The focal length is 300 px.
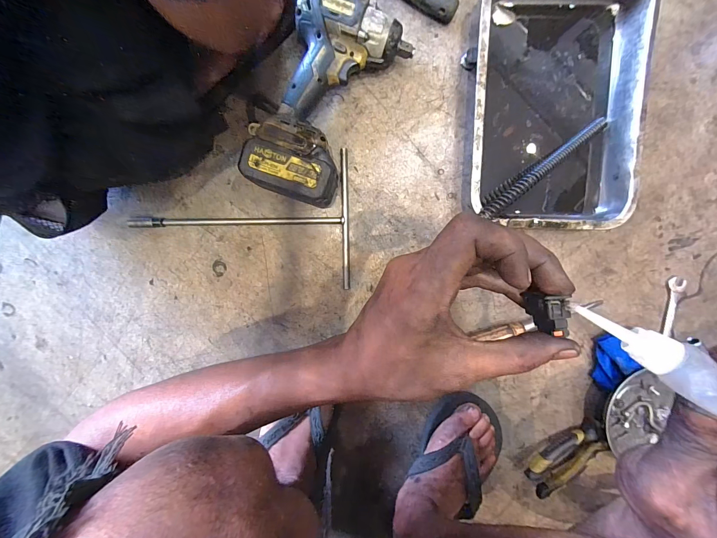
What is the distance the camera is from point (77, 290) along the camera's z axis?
44.1 cm

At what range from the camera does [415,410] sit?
0.463m

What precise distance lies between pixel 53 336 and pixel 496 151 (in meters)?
0.689

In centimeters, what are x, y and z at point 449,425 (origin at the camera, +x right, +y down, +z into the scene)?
(13.0, 22.4, 43.2)

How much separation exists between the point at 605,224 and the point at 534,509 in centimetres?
45.0

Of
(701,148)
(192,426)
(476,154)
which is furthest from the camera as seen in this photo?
(701,148)

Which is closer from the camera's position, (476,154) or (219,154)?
(476,154)

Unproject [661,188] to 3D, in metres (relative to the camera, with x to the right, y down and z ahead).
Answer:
(0.426, -0.112, 0.424)

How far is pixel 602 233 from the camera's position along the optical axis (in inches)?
16.93

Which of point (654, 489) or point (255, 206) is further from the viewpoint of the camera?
point (255, 206)

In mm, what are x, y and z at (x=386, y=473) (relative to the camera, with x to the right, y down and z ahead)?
(43, 319, 471)

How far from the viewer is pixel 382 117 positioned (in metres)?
0.416

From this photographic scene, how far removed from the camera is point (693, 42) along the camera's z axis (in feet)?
1.343

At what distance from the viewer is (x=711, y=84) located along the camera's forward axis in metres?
0.412

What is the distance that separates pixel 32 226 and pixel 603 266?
716 mm

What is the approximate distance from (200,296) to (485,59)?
1.602 feet

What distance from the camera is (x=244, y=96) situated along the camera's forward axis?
40.6 cm

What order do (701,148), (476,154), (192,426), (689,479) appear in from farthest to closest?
(701,148)
(476,154)
(192,426)
(689,479)

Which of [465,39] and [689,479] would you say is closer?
[689,479]

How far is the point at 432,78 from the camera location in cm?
41.0

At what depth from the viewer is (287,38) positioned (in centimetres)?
39.5

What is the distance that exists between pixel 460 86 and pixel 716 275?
457 millimetres

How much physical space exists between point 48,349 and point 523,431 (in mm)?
728
